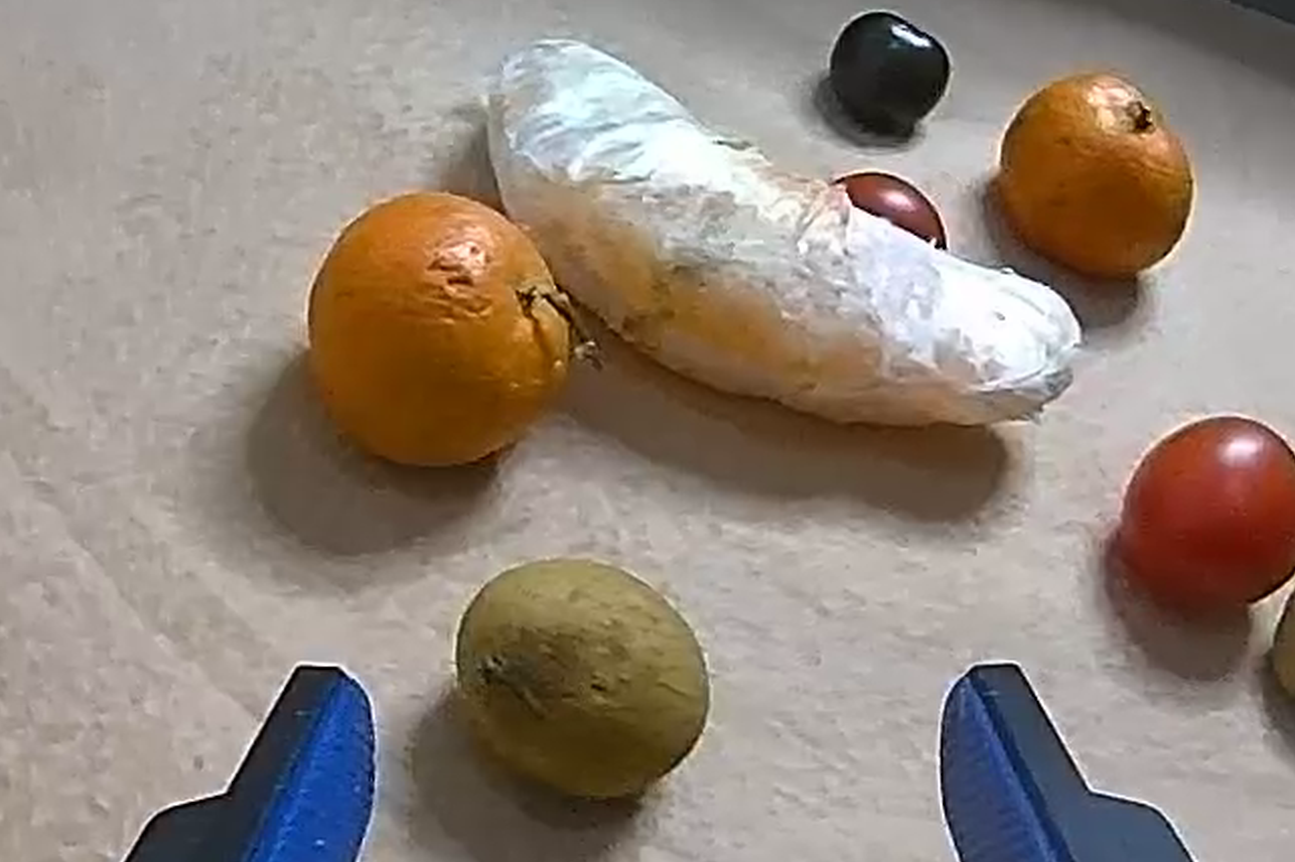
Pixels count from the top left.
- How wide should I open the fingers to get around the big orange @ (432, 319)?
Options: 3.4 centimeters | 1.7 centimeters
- 3.4 centimeters
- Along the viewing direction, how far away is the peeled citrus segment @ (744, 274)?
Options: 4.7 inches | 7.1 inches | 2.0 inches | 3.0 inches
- 7.1 inches
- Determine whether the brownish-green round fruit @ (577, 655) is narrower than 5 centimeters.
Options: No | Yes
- Yes
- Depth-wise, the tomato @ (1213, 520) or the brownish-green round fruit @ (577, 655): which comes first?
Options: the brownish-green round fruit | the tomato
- the brownish-green round fruit
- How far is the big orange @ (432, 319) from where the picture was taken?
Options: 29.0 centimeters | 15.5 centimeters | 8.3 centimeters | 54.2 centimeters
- 15.5 centimeters
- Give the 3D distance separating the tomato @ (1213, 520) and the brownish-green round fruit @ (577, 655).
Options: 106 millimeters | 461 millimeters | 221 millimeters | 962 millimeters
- 106 millimeters
